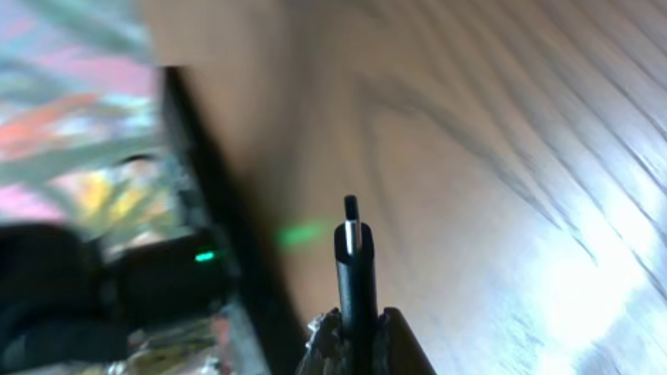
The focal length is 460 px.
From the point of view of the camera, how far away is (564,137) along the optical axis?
4.97 inches

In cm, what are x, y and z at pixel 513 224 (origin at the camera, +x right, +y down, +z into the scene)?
(5.8, 1.2, 14.6)

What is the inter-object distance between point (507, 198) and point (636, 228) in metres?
0.04

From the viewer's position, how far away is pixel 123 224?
4.033 feet

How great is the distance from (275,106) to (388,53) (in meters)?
0.11

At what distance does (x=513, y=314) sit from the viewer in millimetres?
151

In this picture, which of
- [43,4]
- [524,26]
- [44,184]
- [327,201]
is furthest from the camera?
[44,184]

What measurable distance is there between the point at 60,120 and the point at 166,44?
0.56 m

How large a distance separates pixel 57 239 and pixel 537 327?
26.7 centimetres

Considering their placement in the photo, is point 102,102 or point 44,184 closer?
point 102,102

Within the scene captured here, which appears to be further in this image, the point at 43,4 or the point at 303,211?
the point at 43,4

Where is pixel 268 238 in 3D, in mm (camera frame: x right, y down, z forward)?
(-44, 35, 318)

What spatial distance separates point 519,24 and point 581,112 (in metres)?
0.03

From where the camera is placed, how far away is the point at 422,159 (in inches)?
6.94

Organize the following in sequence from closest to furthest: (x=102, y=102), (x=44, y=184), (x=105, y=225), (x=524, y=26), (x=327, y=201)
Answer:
(x=524, y=26)
(x=327, y=201)
(x=102, y=102)
(x=44, y=184)
(x=105, y=225)

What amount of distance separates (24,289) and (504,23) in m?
0.27

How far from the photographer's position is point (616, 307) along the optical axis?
0.12 m

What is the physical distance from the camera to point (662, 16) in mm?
101

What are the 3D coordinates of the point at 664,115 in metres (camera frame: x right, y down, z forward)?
(0.078, -0.017, 0.104)

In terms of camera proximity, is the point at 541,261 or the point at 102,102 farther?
the point at 102,102

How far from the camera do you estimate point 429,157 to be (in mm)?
173

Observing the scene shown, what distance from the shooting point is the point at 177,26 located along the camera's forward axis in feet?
1.37

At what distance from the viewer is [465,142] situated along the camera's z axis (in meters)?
0.16
